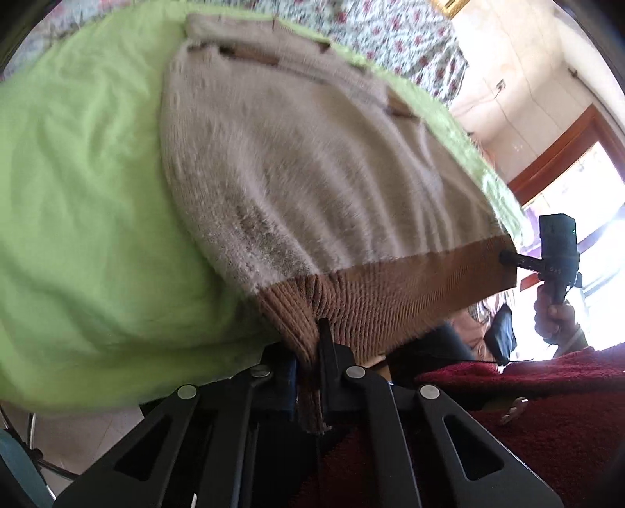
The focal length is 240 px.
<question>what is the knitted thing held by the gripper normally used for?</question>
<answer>wearing to keep warm</answer>
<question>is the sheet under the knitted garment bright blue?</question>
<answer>no, the sheet is light green.</answer>
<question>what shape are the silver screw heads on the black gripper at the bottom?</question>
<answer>they're round.</answer>
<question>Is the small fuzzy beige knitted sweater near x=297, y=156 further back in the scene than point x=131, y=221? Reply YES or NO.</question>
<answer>YES</answer>
